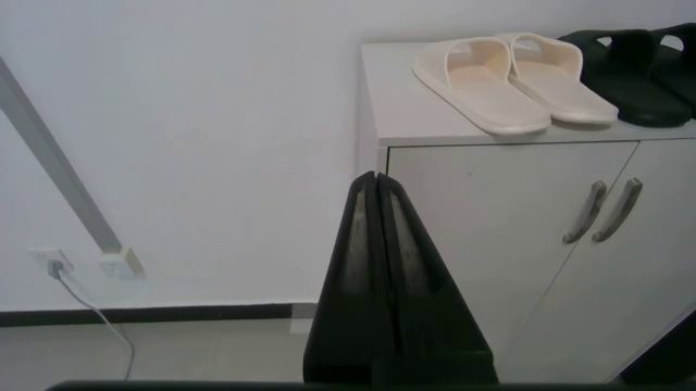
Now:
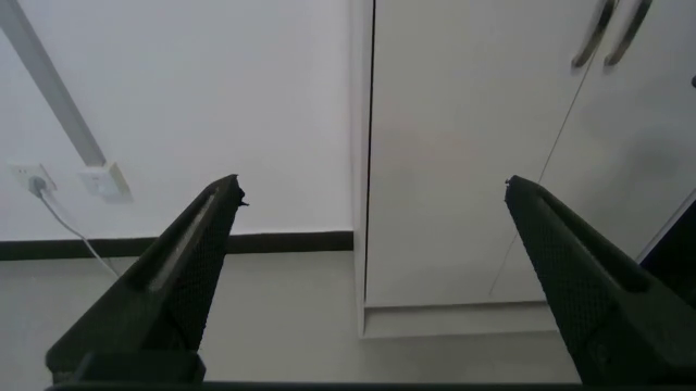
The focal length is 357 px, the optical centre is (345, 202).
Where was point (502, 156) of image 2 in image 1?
[499, 299]
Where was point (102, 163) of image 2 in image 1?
[118, 249]
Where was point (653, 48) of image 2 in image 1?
[636, 228]
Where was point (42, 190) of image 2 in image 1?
[60, 271]
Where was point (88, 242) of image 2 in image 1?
[100, 311]
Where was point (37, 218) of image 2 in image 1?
[53, 292]
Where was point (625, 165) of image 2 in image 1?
[612, 301]
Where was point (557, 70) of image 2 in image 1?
[550, 244]
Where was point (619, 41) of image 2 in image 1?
[606, 226]
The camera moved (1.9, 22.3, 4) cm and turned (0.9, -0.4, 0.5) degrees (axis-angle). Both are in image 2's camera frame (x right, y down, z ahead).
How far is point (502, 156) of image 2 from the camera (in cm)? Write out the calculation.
Match in image 1: (499, 299)
Lens distortion: small
Corrected for the turn = (499, 299) rotated by (-0.9, 0.4, -0.5) degrees = (504, 304)
Parallax in y = 304 - 156 = 148 px
Pixels from centre = 304 - 202 = 102 px
Depth = (focal length * move down - pixels from centre * move ahead) / parallax = (357 * 22.3 - 102 * 4) / 148 = (7961.1 - 408) / 148 = 7553.1 / 148 = 51.0 cm
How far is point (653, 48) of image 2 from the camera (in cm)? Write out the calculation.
Match in image 1: (636, 228)
Lens distortion: small
Corrected for the turn = (636, 228) rotated by (-0.9, 0.4, -0.5) degrees = (641, 231)
Parallax in y = 231 - 48 = 183 px
Pixels from centre = 231 - 202 = 29 px
Depth = (focal length * move down - pixels from centre * move ahead) / parallax = (357 * 22.3 - 29 * 4) / 183 = (7961.1 - 116) / 183 = 7845.1 / 183 = 42.9 cm
